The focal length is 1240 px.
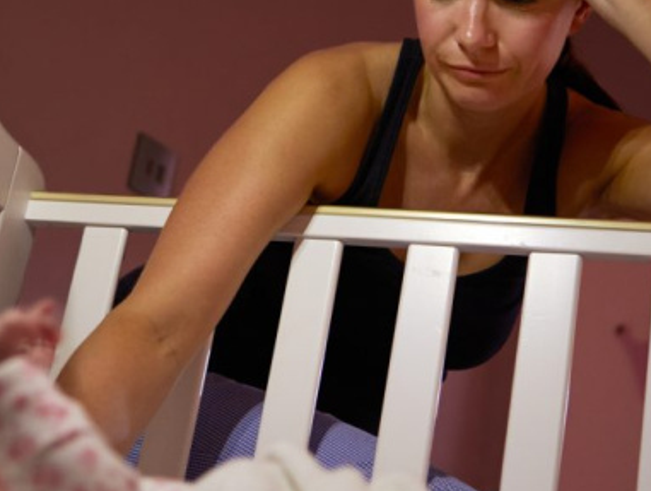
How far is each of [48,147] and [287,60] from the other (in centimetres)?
60

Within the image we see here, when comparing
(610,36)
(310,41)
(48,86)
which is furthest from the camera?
(610,36)

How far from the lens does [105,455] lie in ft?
1.77

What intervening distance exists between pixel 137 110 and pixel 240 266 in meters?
0.90

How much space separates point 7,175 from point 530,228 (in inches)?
21.2

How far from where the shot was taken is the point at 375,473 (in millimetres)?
1055

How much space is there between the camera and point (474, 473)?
108 inches

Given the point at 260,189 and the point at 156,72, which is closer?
the point at 260,189

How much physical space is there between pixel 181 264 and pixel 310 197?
22 cm

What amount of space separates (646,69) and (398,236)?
5.48 ft

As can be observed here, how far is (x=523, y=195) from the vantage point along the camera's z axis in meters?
1.29

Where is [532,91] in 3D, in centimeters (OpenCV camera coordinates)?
(20, -15, 121)

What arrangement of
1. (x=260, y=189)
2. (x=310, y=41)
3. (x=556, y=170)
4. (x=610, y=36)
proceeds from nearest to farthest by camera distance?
(x=260, y=189) → (x=556, y=170) → (x=310, y=41) → (x=610, y=36)

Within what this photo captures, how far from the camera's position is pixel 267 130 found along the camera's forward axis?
108 centimetres

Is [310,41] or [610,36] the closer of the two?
[310,41]

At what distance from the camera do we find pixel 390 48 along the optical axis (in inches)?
49.2

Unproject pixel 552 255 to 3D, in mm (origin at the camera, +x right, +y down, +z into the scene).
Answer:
(201, 9, 1104)

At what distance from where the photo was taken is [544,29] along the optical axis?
1116 millimetres

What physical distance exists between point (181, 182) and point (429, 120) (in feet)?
2.80

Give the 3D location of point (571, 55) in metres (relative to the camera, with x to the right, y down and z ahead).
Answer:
(0.28, -0.21, 1.39)

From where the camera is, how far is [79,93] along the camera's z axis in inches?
69.9

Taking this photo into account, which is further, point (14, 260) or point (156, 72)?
point (156, 72)

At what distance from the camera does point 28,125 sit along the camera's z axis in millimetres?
1697
